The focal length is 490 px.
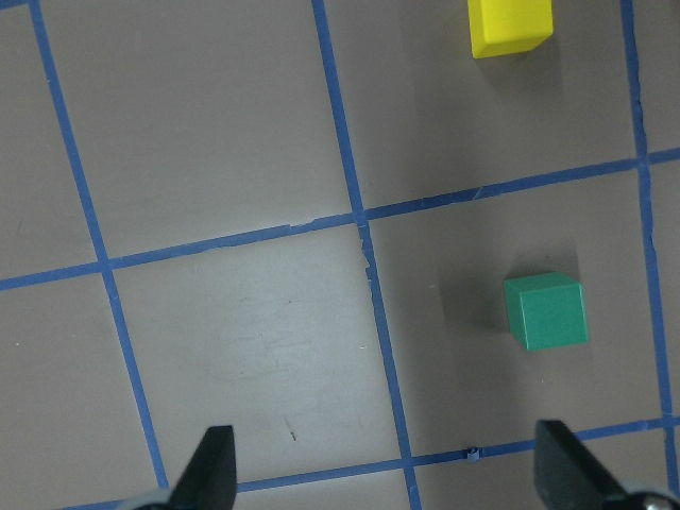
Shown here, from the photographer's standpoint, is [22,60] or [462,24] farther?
[22,60]

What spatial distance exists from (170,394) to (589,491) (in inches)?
20.00

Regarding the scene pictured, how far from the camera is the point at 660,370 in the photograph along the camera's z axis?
1.601 ft

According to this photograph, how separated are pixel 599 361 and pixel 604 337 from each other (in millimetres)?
26

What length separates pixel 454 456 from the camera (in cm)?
52.6

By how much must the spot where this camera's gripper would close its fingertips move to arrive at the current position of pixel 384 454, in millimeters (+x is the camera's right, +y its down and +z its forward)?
(32, 156, 373)

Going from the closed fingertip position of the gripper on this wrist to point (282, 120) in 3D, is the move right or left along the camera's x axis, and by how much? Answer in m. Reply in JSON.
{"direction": "left", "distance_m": 0.070}

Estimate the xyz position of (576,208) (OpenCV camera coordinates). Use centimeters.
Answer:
(21.7, -4.5, 45.7)

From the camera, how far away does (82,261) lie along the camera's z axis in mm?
516

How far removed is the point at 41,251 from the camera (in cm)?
51.7

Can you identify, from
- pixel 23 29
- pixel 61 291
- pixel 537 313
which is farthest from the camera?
pixel 61 291

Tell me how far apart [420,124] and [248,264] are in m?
0.216

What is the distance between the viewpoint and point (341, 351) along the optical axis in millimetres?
515

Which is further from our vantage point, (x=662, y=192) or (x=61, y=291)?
(x=61, y=291)

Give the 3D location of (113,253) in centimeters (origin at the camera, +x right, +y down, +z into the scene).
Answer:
(-23.8, -0.4, 51.0)

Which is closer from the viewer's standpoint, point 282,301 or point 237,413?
point 282,301

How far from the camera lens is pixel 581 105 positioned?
0.436 metres

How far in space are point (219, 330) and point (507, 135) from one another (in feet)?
1.134

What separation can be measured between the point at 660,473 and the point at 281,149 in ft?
1.685

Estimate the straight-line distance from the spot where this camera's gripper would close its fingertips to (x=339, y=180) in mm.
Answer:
338

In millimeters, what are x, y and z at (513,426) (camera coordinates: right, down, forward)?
(180, 178, 518)

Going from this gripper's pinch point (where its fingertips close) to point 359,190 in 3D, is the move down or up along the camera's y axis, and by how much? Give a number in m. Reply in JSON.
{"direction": "up", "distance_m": 0.121}

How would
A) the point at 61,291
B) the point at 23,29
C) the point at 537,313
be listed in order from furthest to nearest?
the point at 61,291
the point at 23,29
the point at 537,313

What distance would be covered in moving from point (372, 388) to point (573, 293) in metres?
0.222

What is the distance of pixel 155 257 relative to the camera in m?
0.507

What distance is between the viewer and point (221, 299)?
513 mm

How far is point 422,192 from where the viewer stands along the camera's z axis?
1.533 feet
